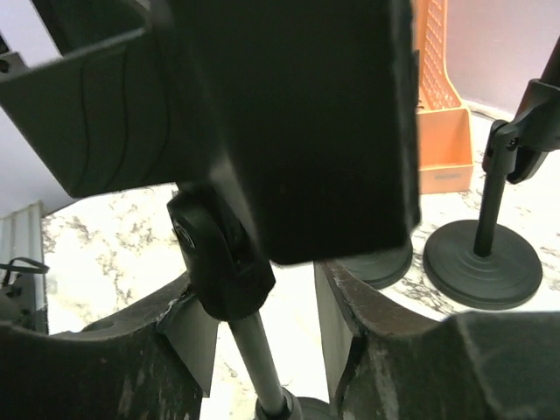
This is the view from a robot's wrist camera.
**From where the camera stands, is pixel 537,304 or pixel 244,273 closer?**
Looks like pixel 244,273.

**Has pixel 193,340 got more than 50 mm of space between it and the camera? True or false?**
True

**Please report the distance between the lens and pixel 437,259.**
367 mm from the camera.

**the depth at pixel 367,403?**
It's roughly 67 mm from the lens.

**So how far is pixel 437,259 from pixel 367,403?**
That's roughly 335 mm.

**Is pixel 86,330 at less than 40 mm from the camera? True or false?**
False

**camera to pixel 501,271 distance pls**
Its depth is about 339 mm.

